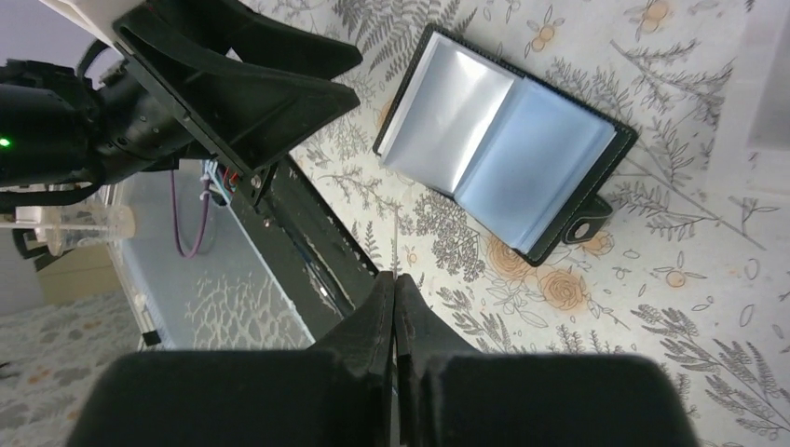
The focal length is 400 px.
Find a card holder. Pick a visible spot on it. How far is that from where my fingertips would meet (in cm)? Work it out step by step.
Where the fingertips would meet: pixel (396, 277), depth ≈ 14.9 cm
Card holder: pixel (483, 88), depth ≈ 26.9 cm
Ahead = object depth − fingertip depth = 26.9 − 14.9 = 12.0 cm
Right of the fingertips ≈ 5.8 cm
Down from the fingertips ≈ -11.2 cm
Straight-line distance = √(ahead² + right² + down²) = √(12.0² + 5.8² + (-11.2)²) = 17.4 cm
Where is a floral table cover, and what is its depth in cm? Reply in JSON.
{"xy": [667, 292], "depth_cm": 23.0}
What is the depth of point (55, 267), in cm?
205.5
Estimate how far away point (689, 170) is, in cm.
21.8
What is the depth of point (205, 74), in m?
0.21
